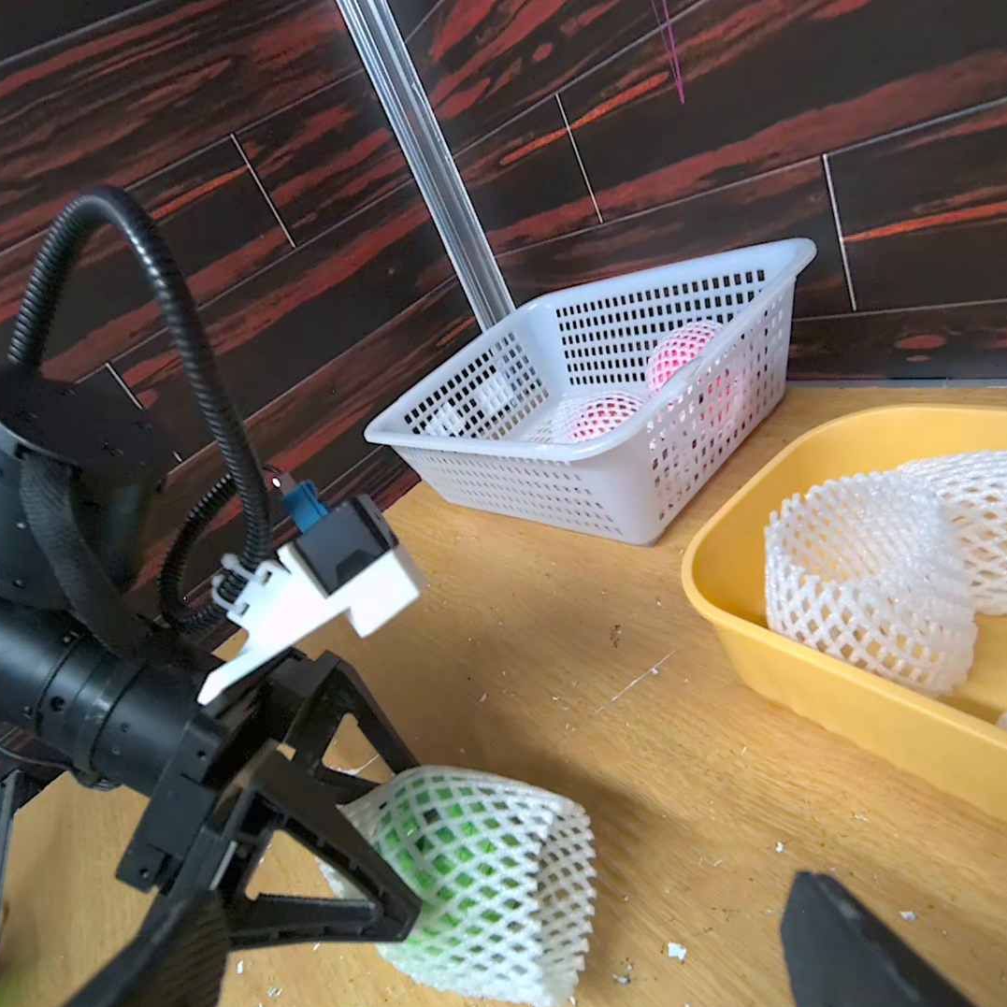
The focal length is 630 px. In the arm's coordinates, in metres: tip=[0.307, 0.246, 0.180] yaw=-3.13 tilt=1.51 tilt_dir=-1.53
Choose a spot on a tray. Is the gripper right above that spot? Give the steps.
Tray: at (943, 747)
Where the gripper would land: below the picture
Error right in the picture ≈ 0.110 m
Error up in the picture ≈ 0.098 m
Picture right, in the arm's axes = (cos(yaw), sin(yaw)) = (cos(-3.13), sin(-3.13)) = (-1.000, -0.012)
Picture up, in the arm's axes = (-sin(yaw), cos(yaw)) = (0.012, -1.000)
Move = error right * picture right + error up * picture up = 0.110 * (-1.000, -0.012) + 0.098 * (0.012, -1.000) = (-0.109, -0.099) m
Goal = tip + move = (0.307, 0.246) + (-0.109, -0.099) = (0.198, 0.147) m
Distance to move = sqrt((-0.109)^2 + (-0.099)^2) = 0.147 m
Lined up (within 0.02 m)? 0.147 >= 0.02, so no
